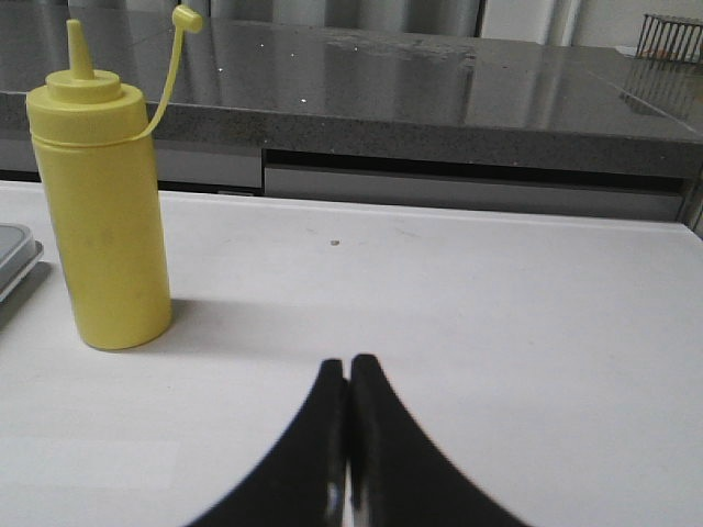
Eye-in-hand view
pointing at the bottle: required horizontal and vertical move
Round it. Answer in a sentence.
It needs 14 cm to the left and 3 cm up.

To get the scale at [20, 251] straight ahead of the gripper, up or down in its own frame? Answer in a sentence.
In the tool frame, pointing straight at the scale at [20, 251] requires the gripper to move down.

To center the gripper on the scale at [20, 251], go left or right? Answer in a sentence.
It's left for the scale.

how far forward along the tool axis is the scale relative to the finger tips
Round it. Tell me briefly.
27 cm more.

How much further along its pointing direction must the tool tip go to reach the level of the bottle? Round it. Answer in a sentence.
It's 20 cm.

